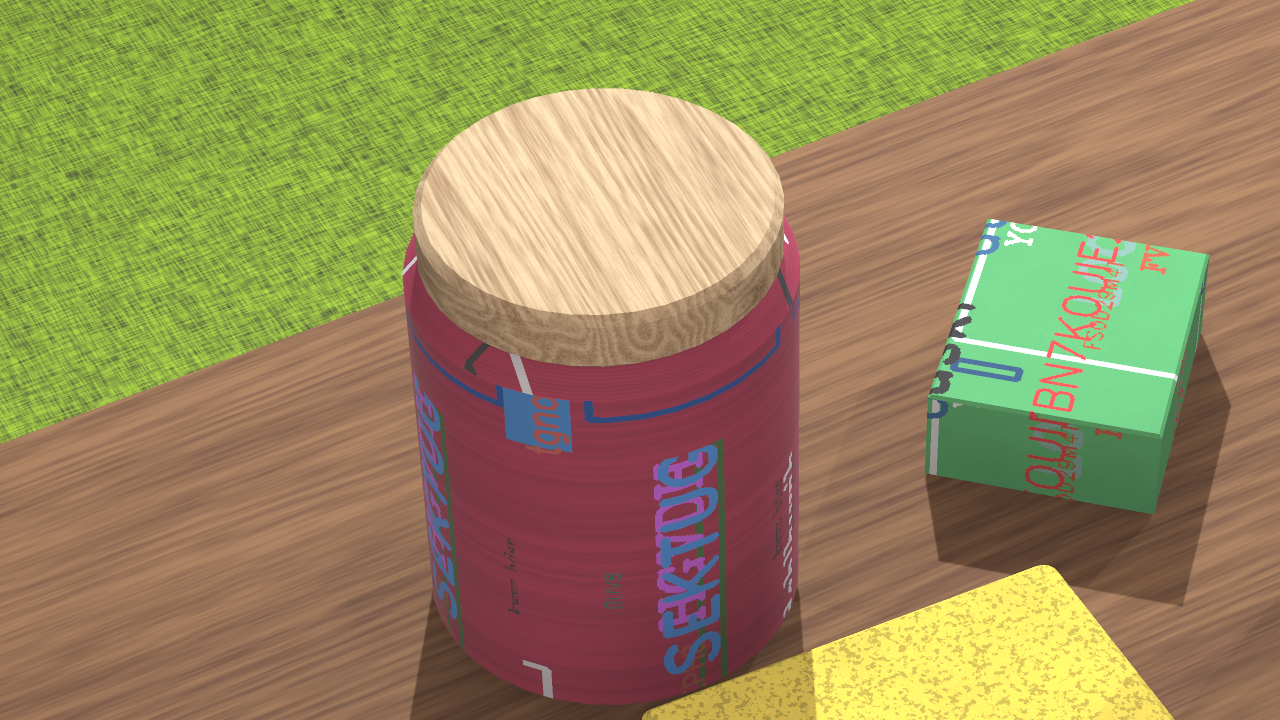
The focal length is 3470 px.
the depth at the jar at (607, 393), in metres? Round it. 0.75
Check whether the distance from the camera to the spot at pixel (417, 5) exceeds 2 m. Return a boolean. True
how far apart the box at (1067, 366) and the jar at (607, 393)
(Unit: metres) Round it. 0.16
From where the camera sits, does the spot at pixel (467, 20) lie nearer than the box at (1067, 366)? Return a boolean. False
